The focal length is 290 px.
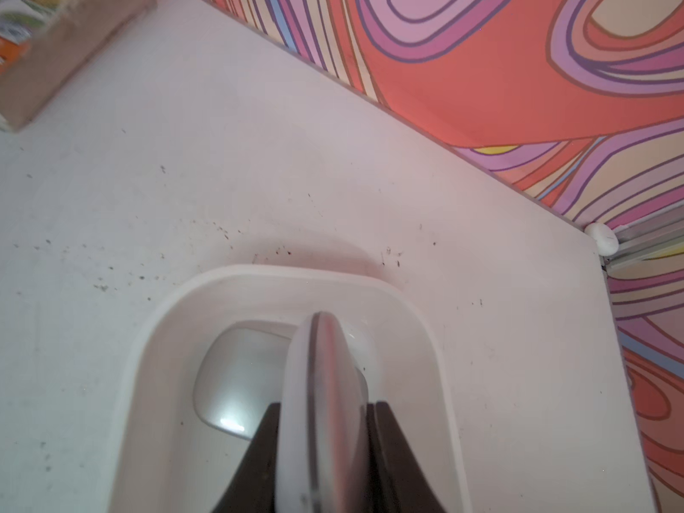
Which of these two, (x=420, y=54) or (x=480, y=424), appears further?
(x=420, y=54)

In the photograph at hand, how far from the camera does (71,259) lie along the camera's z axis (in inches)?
6.93

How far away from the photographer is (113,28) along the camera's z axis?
24.4 centimetres

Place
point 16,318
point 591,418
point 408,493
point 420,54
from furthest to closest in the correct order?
point 420,54, point 591,418, point 16,318, point 408,493

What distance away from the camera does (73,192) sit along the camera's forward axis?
191 millimetres

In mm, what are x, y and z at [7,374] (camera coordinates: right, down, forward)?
(-177, 58, 146)

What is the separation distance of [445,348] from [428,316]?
29 mm

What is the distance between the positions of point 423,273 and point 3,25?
36.0 centimetres

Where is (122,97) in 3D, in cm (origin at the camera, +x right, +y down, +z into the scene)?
(-18.2, -12.3, 23.2)

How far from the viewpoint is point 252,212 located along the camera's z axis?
0.237 metres

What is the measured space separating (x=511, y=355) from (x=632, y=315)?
28.4cm

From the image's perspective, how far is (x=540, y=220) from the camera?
0.395 m

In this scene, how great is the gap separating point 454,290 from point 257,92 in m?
0.274

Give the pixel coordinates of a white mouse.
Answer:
(323,390)

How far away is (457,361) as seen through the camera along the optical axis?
0.258m

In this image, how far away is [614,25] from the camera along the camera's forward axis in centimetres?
28.2

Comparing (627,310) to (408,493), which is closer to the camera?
(408,493)

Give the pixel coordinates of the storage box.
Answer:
(274, 272)

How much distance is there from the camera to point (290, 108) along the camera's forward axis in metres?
0.301
